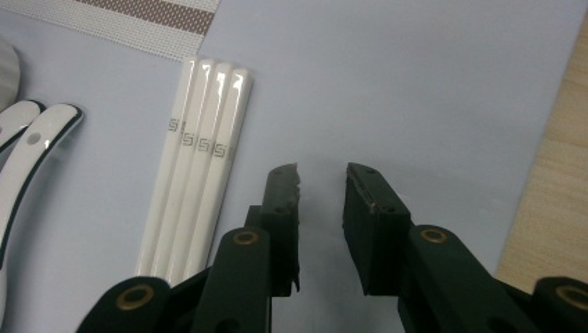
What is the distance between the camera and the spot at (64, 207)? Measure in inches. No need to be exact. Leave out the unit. 5
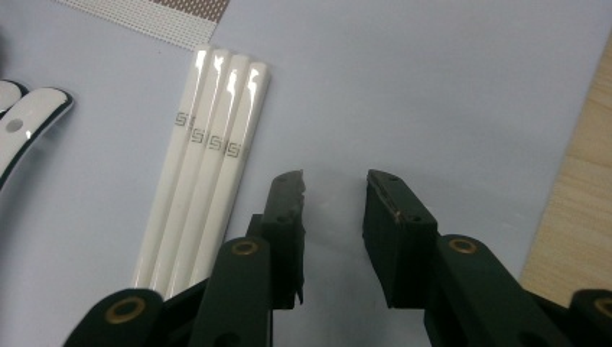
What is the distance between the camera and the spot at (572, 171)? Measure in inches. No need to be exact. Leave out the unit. 5
